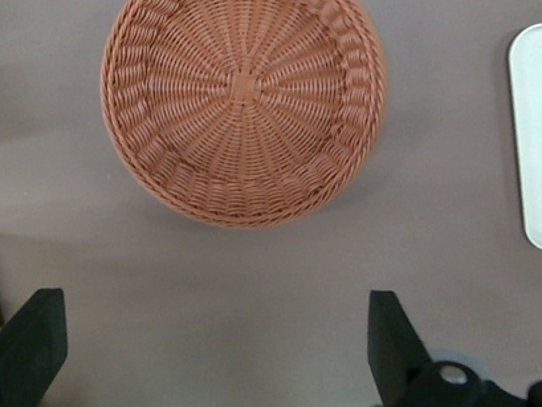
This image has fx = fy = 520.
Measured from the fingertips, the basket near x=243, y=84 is 16.5 inches away.
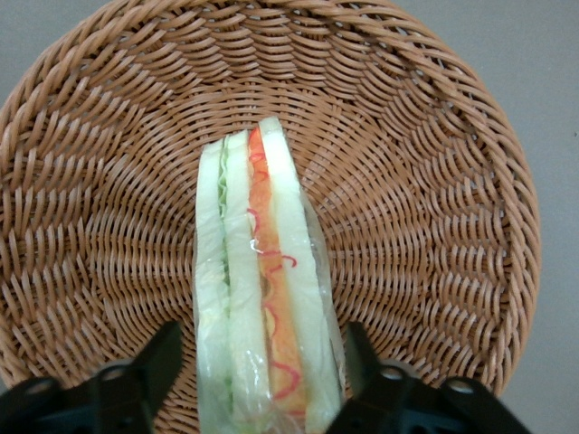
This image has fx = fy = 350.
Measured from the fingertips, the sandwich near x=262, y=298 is 1.7 inches away.
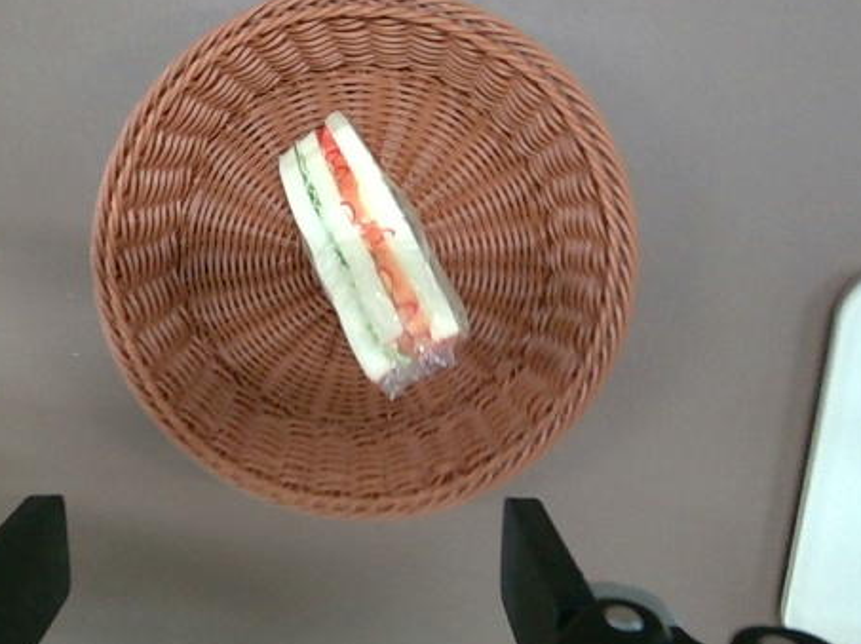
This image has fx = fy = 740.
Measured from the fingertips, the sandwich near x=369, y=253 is 7.8 inches away.
